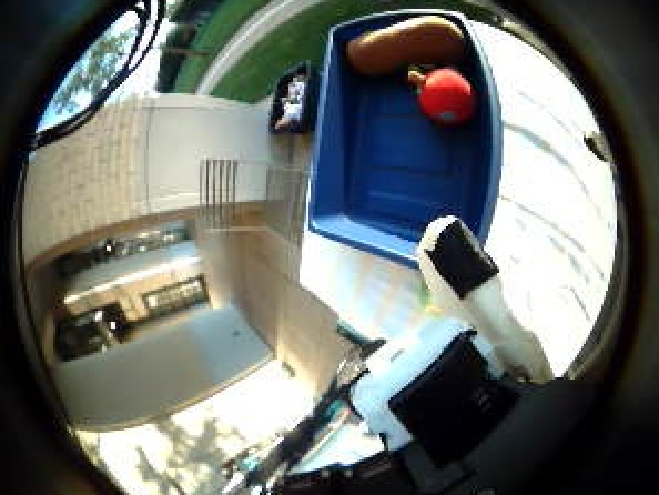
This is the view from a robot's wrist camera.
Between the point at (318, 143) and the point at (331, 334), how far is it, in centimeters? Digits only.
174.6

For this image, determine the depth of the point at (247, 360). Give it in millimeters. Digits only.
2519

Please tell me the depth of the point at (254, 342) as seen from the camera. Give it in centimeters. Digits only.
289.0

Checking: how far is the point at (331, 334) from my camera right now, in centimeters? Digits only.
162.2

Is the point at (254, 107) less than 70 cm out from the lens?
No

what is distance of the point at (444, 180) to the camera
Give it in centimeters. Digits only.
21.3

